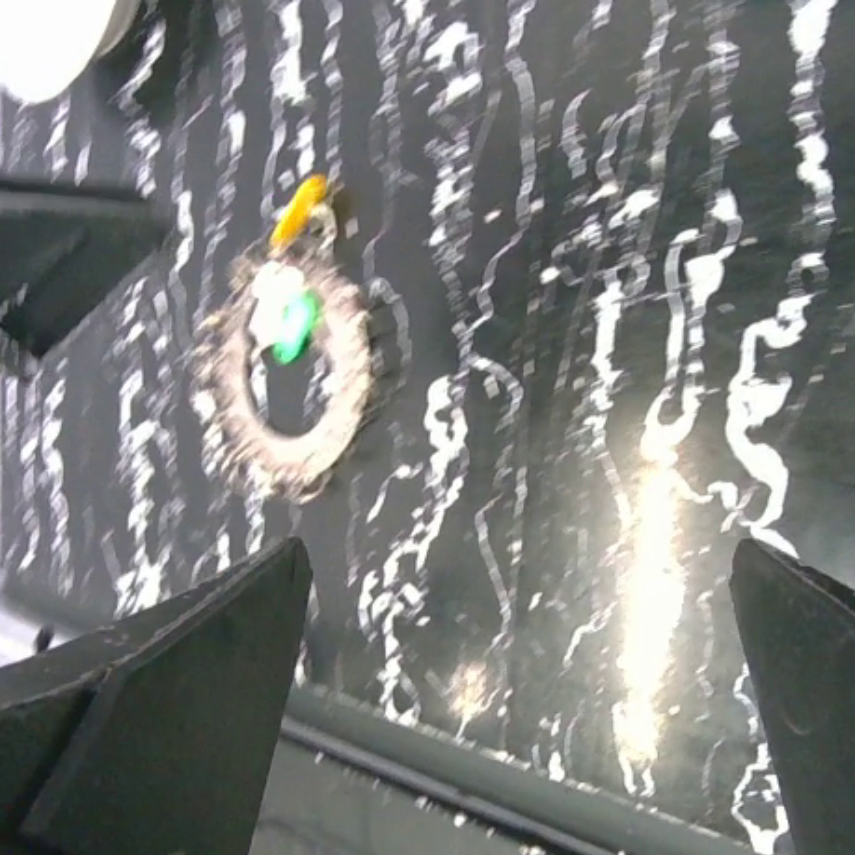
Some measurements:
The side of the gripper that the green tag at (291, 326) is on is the left.
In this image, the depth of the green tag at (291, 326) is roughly 18 inches.
